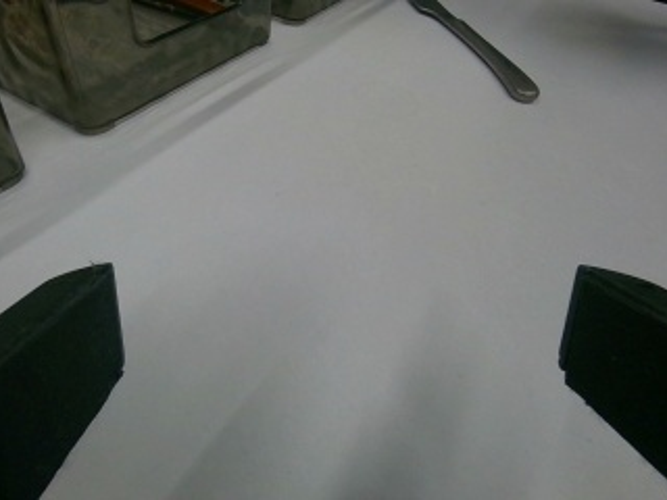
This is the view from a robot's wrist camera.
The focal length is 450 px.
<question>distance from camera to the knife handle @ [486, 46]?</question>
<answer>316 mm</answer>
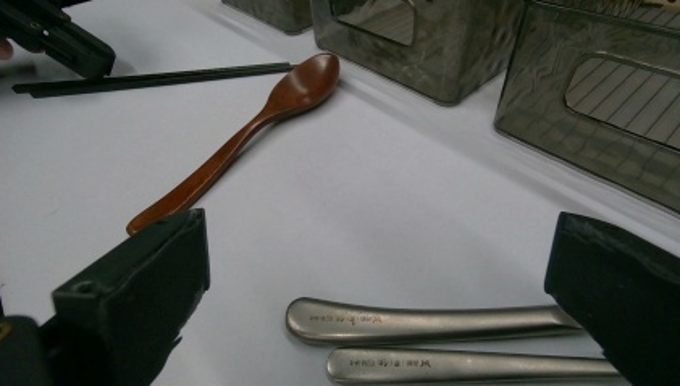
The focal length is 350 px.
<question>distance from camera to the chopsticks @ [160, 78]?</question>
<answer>298 mm</answer>
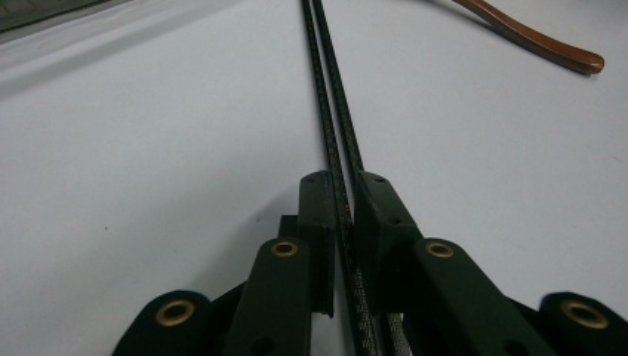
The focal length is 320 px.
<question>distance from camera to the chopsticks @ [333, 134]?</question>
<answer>133 mm</answer>
